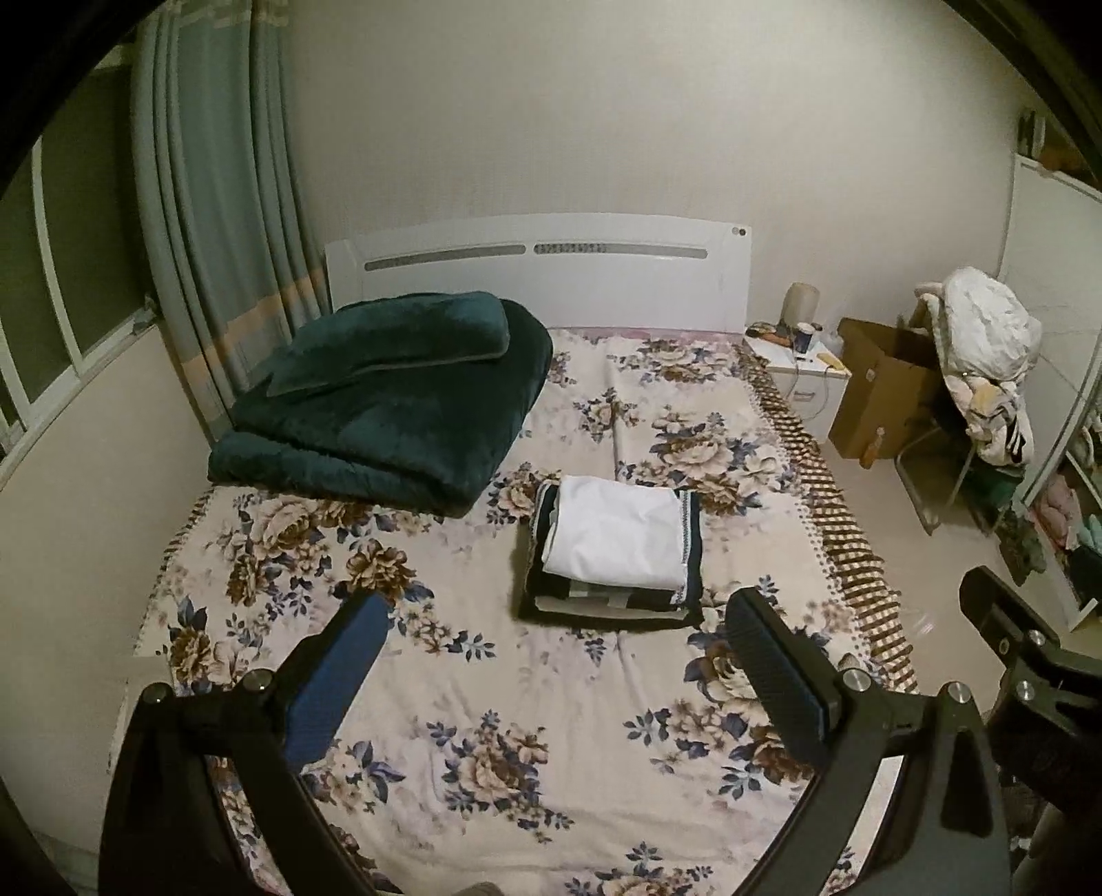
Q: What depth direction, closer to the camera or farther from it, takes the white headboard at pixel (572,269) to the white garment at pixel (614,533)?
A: closer
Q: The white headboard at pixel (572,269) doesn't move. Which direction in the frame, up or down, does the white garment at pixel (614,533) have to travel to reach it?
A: up
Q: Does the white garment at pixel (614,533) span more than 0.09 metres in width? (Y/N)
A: Y.
